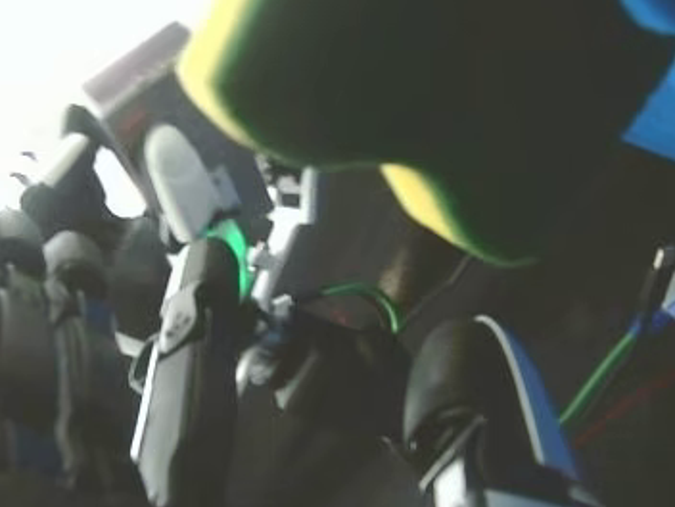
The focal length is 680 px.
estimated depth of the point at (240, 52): 12 centimeters.
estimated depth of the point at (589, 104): 15 centimeters.
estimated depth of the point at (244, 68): 12 centimeters.
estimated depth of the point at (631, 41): 15 centimeters.
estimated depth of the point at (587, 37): 14 centimeters.
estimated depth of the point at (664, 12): 17 centimeters.
